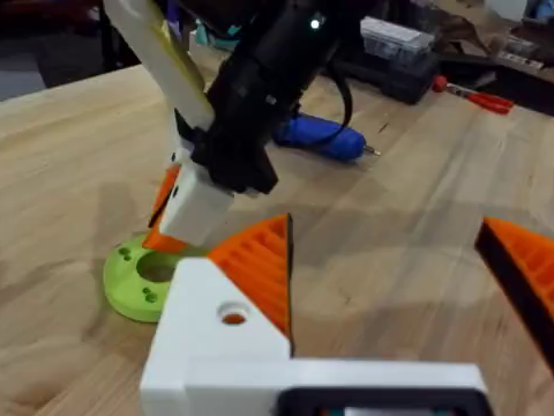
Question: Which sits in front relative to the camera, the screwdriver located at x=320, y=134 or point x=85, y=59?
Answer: the screwdriver located at x=320, y=134

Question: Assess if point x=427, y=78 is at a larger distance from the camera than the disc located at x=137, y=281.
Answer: yes

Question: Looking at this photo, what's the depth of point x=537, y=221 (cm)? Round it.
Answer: 52 centimeters

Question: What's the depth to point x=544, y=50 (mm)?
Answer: 1263 millimeters

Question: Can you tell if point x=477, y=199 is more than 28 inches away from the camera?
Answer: no

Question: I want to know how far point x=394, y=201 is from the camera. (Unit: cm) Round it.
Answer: 51 centimeters

